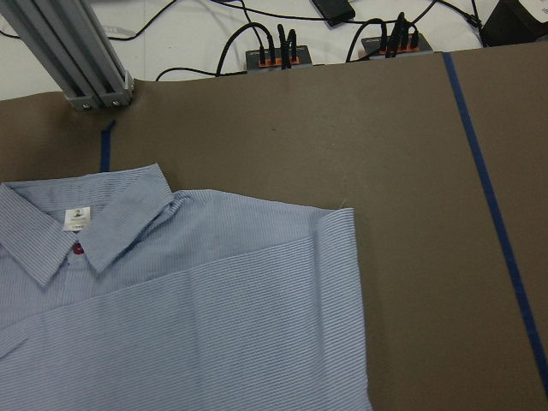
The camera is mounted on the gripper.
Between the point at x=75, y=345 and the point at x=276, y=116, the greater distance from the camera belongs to the point at x=276, y=116.
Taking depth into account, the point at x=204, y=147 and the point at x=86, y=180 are 5.0 inches apart.
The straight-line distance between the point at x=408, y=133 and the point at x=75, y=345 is 15.6 inches.
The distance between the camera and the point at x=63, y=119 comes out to 17.5 inches.
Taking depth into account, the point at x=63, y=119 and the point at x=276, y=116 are 9.4 inches apart.
